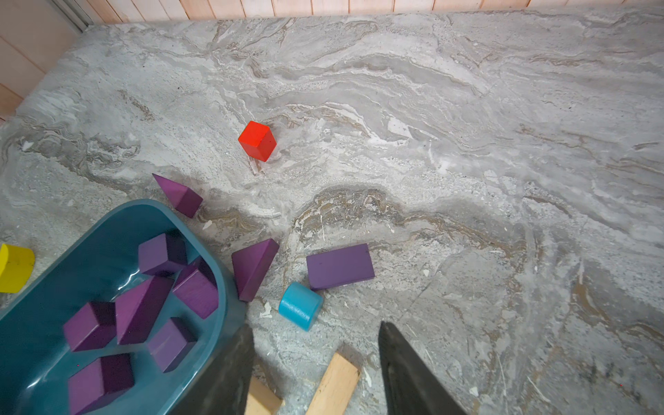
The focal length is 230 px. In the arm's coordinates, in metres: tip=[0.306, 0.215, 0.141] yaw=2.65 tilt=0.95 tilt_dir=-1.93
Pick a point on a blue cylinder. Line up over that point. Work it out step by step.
Blue cylinder: pixel (300, 305)
Spot straight below the gripper: (343, 333)
Gap right in the image ~ -0.033 m
Gap up in the image ~ 0.020 m
Image right, in the arm's axes = (cos(yaw), sin(yaw)) = (cos(2.65), sin(2.65)) = (-0.882, 0.472)
Image up, in the arm's axes = (-sin(yaw), cos(yaw)) = (-0.472, -0.882)
Move = gap right * image right + gap up * image up = -0.033 * (-0.882, 0.472) + 0.020 * (-0.472, -0.882) = (0.020, -0.033) m
Target = tip + move = (0.306, 0.215) + (0.020, -0.033) = (0.326, 0.182) m
Distance to move = sqrt(0.020**2 + (-0.033)**2) = 0.039 m
Lined up already (within 0.02 m)? 0.039 >= 0.02, so no
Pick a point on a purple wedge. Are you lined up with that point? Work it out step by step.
Purple wedge: pixel (253, 267)
Spot straight below the gripper: (343, 333)
Gap right in the image ~ -0.079 m
Gap up in the image ~ 0.051 m
Image right, in the arm's axes = (cos(yaw), sin(yaw)) = (cos(2.65), sin(2.65)) = (-0.882, 0.472)
Image up, in the arm's axes = (-sin(yaw), cos(yaw)) = (-0.472, -0.882)
Move = gap right * image right + gap up * image up = -0.079 * (-0.882, 0.472) + 0.051 * (-0.472, -0.882) = (0.046, -0.082) m
Target = tip + move = (0.306, 0.215) + (0.046, -0.082) = (0.352, 0.133) m
Distance to move = sqrt(0.046**2 + (-0.082)**2) = 0.094 m
Lined up (within 0.02 m)? 0.094 >= 0.02, so no
